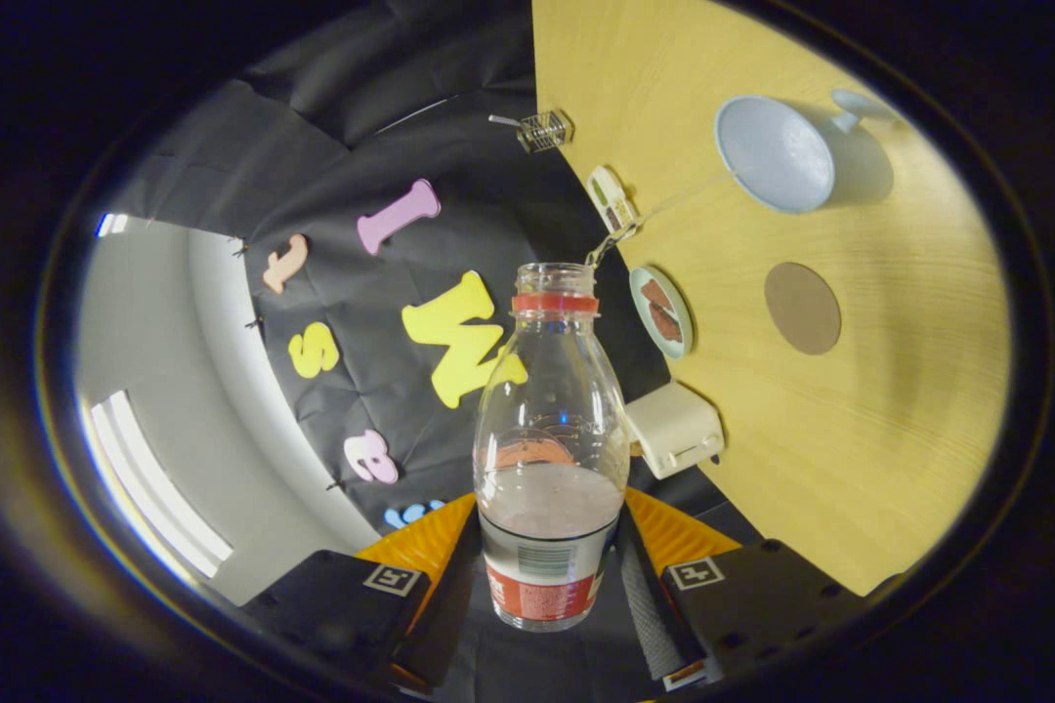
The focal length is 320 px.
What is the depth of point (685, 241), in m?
0.413
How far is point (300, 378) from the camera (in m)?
1.044
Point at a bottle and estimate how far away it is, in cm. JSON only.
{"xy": [554, 440], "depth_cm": 9.7}
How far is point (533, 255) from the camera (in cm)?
79.9
